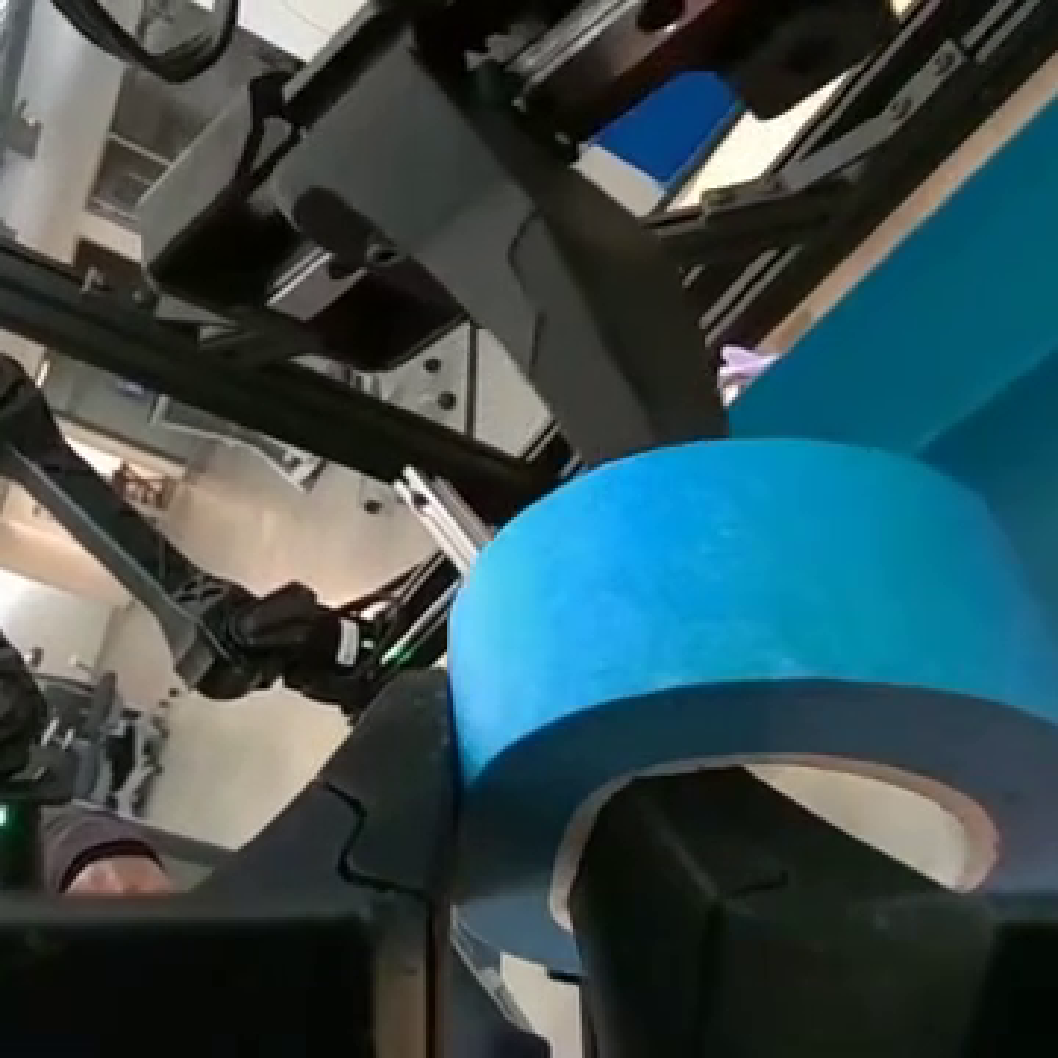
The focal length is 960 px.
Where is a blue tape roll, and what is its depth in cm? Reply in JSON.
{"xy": [747, 601], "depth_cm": 7.1}
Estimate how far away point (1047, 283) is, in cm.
28.2
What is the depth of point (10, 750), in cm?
55.7
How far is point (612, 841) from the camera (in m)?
0.079
